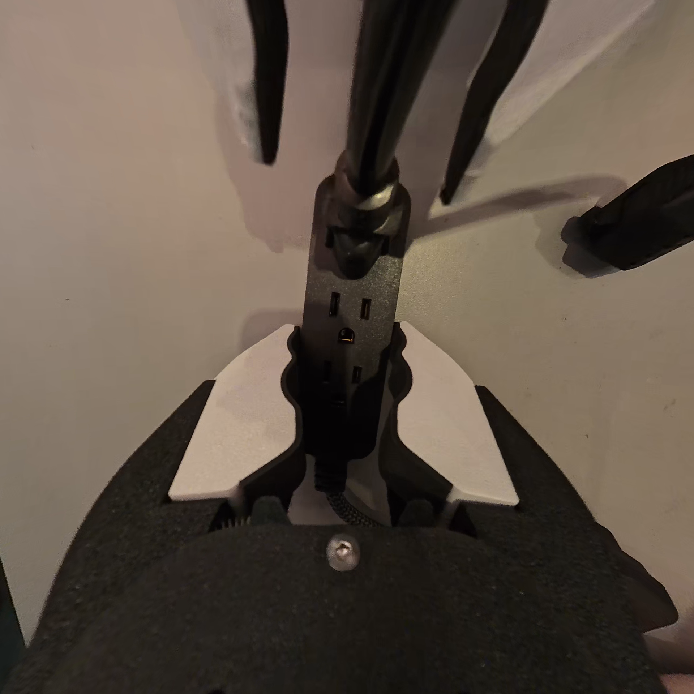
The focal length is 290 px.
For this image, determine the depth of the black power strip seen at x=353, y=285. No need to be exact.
12 centimetres.

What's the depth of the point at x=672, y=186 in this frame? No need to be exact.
11 centimetres.

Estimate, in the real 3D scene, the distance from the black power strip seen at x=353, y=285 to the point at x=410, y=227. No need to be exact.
5 centimetres.

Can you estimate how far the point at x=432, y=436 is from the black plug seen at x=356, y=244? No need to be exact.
6 centimetres.

